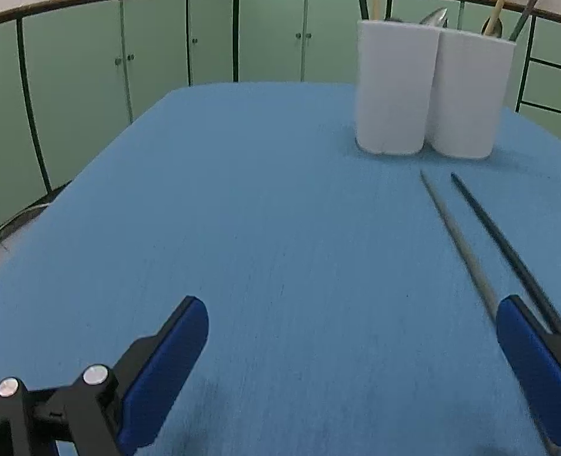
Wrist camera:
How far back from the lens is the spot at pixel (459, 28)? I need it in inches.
54.6in
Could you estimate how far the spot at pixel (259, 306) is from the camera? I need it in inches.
6.9in
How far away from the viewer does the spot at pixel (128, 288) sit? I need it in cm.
18.6cm
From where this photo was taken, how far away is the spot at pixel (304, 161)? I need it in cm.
30.7cm
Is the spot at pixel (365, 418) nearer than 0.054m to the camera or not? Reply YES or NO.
NO
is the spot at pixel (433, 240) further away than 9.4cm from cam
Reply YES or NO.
YES
